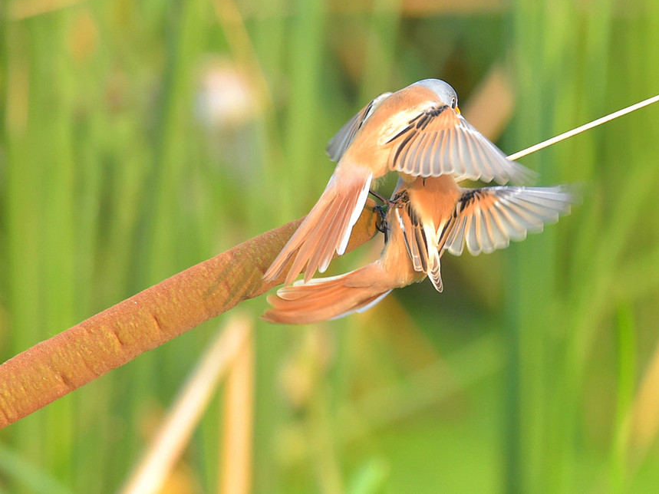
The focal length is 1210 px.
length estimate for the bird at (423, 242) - 165mm.
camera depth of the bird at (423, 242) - 601mm.
